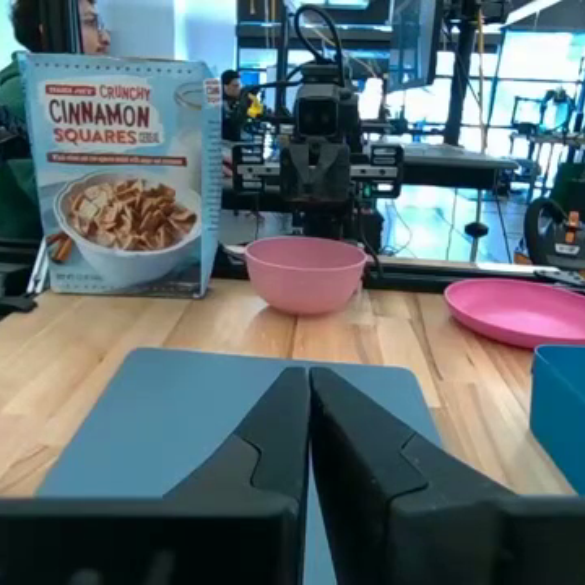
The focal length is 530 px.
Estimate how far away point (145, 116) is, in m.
0.59
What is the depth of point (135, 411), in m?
0.43
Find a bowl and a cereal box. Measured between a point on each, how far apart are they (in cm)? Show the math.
Bowl: at (325, 281), depth ≈ 60.0 cm
Cereal box: at (124, 112), depth ≈ 59.0 cm
Difference in the image plane ≈ 29.6 cm
Depth difference = 60.0 - 59.0 = 1.0 cm
Straight-line distance = √(difference in the image plane² + depth difference²) = √(29.6² + 1.0²) = 29.6 cm
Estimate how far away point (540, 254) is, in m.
2.41
